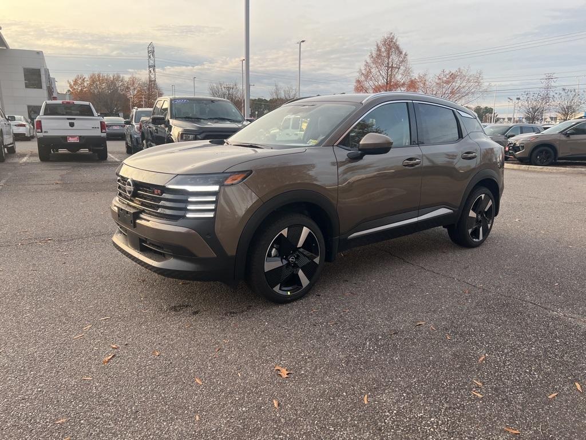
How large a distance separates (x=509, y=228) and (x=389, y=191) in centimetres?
327

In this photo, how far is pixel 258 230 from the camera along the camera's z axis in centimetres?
330

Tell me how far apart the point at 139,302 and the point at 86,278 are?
2.79 ft

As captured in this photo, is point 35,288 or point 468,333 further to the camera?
point 35,288

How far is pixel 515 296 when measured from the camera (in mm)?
3824

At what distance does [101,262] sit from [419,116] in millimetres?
3718

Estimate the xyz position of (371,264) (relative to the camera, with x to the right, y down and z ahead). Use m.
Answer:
(0.86, 0.49, 4.61)

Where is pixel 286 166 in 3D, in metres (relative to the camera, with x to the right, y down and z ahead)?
(-0.05, -0.43, 3.35)

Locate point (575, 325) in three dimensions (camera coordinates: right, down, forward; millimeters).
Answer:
(2213, 826, 3295)

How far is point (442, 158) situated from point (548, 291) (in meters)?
1.66

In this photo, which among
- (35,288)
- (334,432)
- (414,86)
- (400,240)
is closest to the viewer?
(334,432)

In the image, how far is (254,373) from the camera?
261 centimetres

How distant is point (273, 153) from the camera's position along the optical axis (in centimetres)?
342

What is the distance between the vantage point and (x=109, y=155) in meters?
16.6

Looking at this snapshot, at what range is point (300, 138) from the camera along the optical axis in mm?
3934

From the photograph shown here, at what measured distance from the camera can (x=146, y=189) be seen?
3.31 metres

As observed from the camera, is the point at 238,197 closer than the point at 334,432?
No

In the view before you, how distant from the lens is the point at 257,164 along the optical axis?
3225 millimetres

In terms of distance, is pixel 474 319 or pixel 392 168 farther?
pixel 392 168

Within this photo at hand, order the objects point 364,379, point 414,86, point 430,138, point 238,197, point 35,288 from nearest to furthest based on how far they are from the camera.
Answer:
point 364,379 < point 238,197 < point 35,288 < point 430,138 < point 414,86

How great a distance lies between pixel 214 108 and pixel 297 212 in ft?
25.4

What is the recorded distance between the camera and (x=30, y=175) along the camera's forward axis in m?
10.5

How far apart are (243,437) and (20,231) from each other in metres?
4.87
